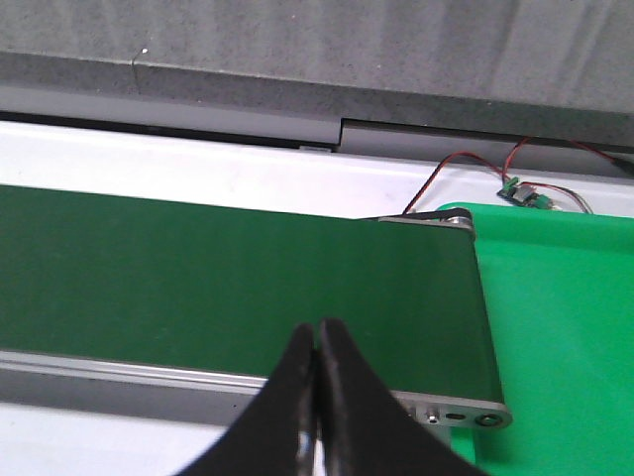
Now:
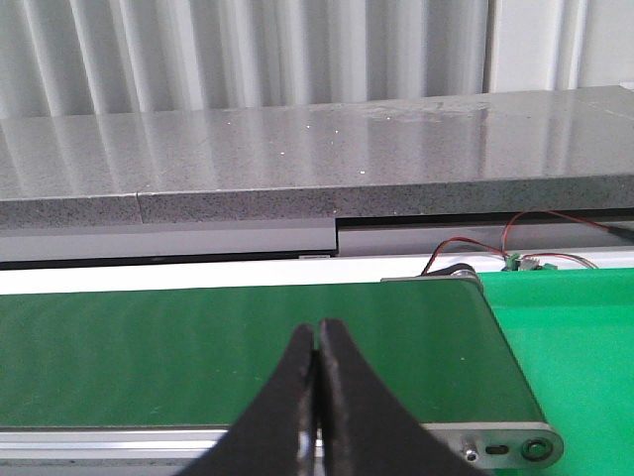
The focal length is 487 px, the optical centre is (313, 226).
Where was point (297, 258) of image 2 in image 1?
[298, 148]
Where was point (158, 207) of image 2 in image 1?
[156, 80]
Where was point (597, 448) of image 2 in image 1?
[538, 397]
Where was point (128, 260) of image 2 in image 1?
[123, 125]
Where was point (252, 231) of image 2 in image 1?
[254, 115]
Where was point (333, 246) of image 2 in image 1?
[335, 141]
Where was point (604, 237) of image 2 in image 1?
[606, 167]
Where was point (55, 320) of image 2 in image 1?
[61, 225]
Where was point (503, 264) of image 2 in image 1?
[500, 185]
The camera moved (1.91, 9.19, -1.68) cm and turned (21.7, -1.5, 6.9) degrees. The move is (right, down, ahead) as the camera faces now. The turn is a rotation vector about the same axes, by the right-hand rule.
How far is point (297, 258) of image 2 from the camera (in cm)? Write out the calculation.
Match in image 1: (298, 148)
Lens distortion: small
Without the rotation = (298, 148) rotated by (-21.7, 1.5, -6.9) degrees = (313, 336)
Parallax in y = 336 - 258 = 78 px
Pixels from centre = 336 - 226 = 110 px
Depth = (focal length * move down - pixels from centre * move ahead) / parallax = (487 * 9.19 - 110 * (-1.68)) / 78 = (4475.53 - (-184.8)) / 78 = 4660.33 / 78 = 59.7 cm
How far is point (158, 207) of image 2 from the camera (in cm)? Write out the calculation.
Match in image 1: (156, 80)
Lens distortion: small
Without the rotation = (156, 80) rotated by (-21.7, 1.5, -6.9) degrees = (170, 287)
Parallax in y = 287 - 207 = 80 px
Pixels from centre = 287 - 226 = 61 px
Depth = (focal length * move down - pixels from centre * move ahead) / parallax = (487 * 9.19 - 61 * (-1.68)) / 80 = (4475.53 - (-102.48)) / 80 = 4578.01 / 80 = 57.2 cm
